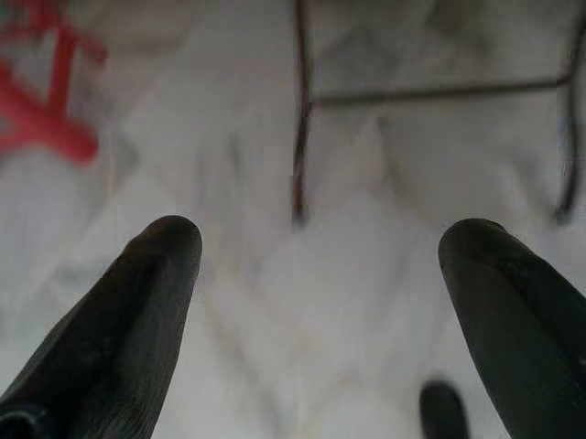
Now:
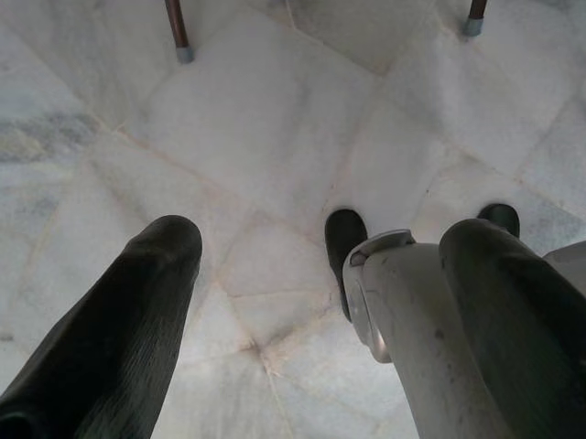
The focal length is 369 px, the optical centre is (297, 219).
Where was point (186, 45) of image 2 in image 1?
[300, 209]
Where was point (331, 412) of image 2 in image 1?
out of view
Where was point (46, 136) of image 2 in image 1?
hidden
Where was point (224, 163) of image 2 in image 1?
[323, 316]
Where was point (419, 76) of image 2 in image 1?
hidden
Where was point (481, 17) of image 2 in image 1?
[572, 210]
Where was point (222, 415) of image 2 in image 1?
out of view
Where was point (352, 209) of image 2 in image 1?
[447, 382]
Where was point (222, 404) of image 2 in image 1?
out of view
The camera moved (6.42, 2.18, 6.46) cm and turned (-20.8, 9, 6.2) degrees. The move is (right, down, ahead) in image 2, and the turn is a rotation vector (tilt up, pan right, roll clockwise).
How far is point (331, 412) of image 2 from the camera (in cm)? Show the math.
Match in image 1: out of view, so can't triangulate
Depth by eye: about 61.8 cm
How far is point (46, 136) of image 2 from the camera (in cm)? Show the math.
Match in image 1: hidden, so can't triangulate
Depth by eye: about 60.9 cm
